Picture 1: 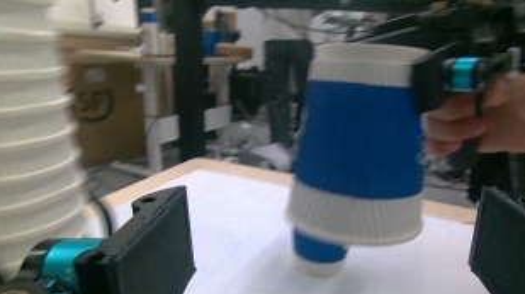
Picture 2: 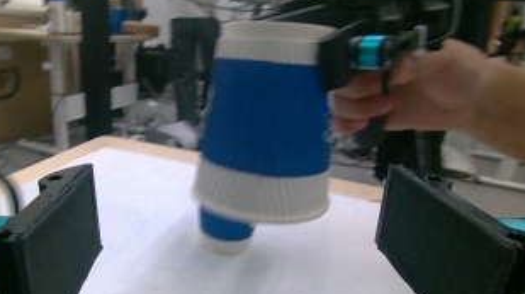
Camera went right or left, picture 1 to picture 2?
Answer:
Right.
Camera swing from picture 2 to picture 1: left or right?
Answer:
Left.
